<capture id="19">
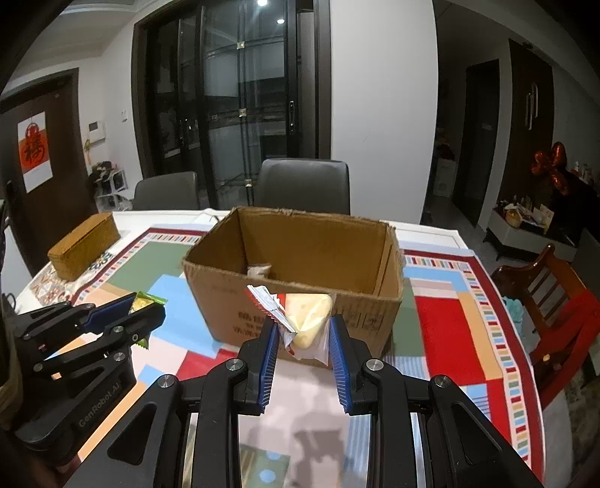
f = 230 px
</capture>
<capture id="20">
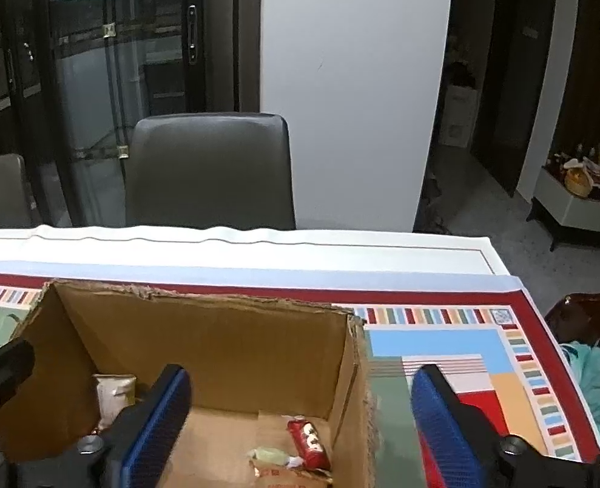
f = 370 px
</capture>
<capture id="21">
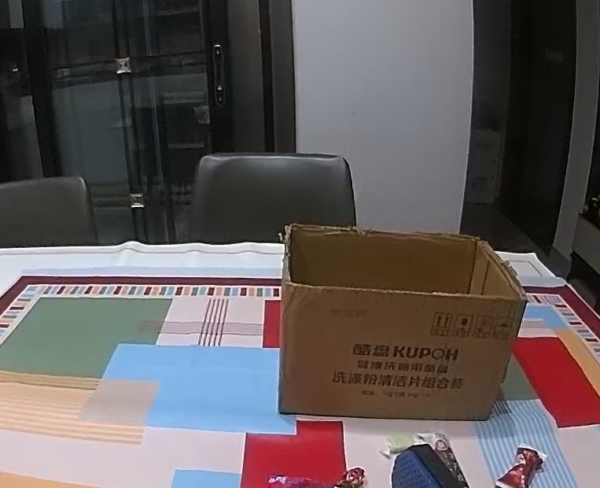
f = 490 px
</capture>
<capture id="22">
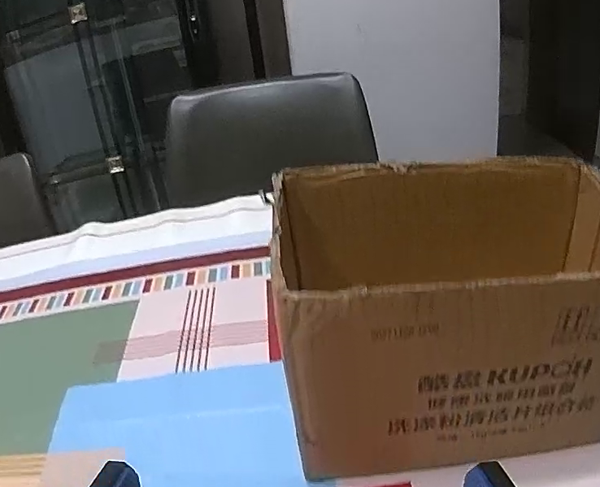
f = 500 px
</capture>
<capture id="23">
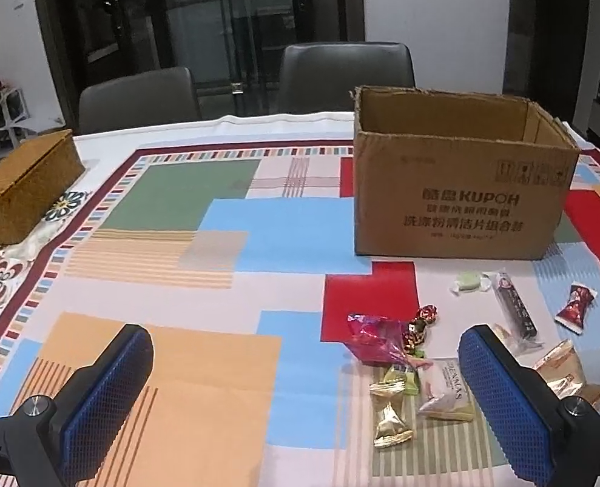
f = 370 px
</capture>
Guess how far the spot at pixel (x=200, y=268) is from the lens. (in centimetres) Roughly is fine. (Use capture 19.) ~22 centimetres.
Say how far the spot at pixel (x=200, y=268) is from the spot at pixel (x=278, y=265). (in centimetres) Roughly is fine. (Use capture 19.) ~17 centimetres.
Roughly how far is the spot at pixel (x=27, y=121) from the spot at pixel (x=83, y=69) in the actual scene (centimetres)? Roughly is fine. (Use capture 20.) ~44 centimetres.
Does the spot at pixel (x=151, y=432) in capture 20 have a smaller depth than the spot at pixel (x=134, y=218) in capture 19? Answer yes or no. Yes.
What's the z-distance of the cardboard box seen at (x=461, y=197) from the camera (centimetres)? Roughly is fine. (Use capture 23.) ~35 centimetres.
